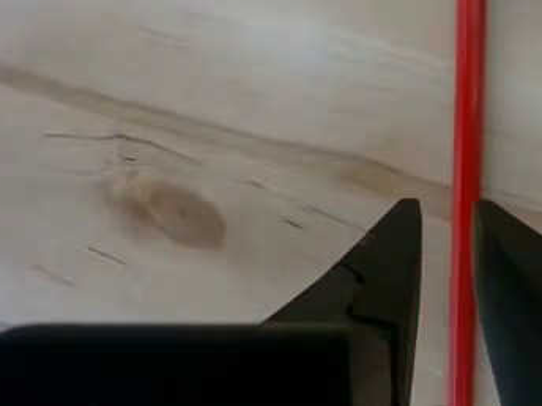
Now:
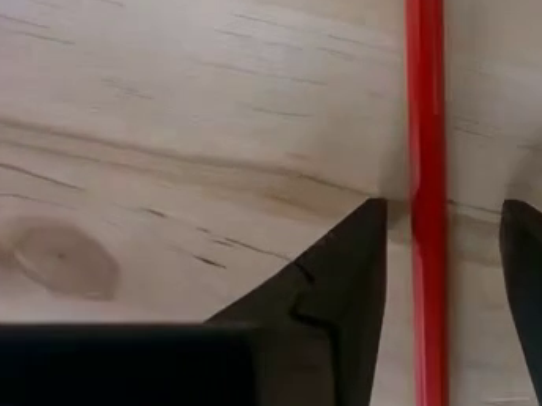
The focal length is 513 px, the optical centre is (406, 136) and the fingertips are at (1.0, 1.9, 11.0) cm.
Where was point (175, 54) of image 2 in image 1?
[279, 65]
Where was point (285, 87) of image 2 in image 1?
[361, 94]
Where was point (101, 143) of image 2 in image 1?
[219, 129]
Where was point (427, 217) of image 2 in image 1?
[465, 199]
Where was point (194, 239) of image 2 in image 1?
[283, 206]
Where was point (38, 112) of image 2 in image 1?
[175, 103]
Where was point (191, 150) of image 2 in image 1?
[285, 137]
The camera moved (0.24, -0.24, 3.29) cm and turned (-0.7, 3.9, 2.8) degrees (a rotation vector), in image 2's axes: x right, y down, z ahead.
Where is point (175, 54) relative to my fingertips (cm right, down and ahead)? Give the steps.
Match in image 1: (279, 65)
Lens distortion: small
Without the rotation = (279, 65) rotated by (0.7, -3.9, -2.8) degrees = (237, 64)
Parallax in x = 237 − 175 = 62 px
Pixels from centre = 237 − 406 = -169 px
Depth = (focal length × move right − pixels from centre × move ahead) ÷ parallax = (513 × 0.24 − (-169) × 3.29) ÷ 62 = (123.12 − (-556.01)) ÷ 62 = 679.13 ÷ 62 = 11.0 cm
Right of the camera = (x − centre x) × depth ÷ focal length = (175 − 406) × 11.0 ÷ 513 = -5.0 cm
Down from the camera = (y − centre y) × depth ÷ focal length = (54 − 136) × 11.0 ÷ 513 = -1.8 cm
Offset = (right, down, depth) − fingertips = (-5.0, -1.8, 11.0) − (1.0, 1.9, 11.0) = (-6.0, -3.7, 0.0) cm
Between the fingers? no
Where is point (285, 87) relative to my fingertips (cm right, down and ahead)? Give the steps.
Match in image 1: (361, 94)
Lens distortion: small
Without the rotation = (361, 94) rotated by (0.7, -3.9, -2.8) degrees = (323, 90)
Parallax in x = 323 − 285 = 38 px
Pixels from centre = 323 − 406 = -83 px
Depth = (focal length × move right − pixels from centre × move ahead) ÷ parallax = (513 × 0.24 − (-83) × 3.29) ÷ 38 = (123.12 − (-273.07)) ÷ 38 = 396.19 ÷ 38 = 10.4 cm
Right of the camera = (x − centre x) × depth ÷ focal length = (285 − 406) × 10.4 ÷ 513 = -2.5 cm
Down from the camera = (y − centre y) × depth ÷ focal length = (87 − 136) × 10.4 ÷ 513 = -1.0 cm
Offset = (right, down, depth) − fingertips = (-2.5, -1.0, 10.4) − (1.0, 1.9, 11.0) = (-3.5, -2.9, -0.6) cm
Between the fingers? no
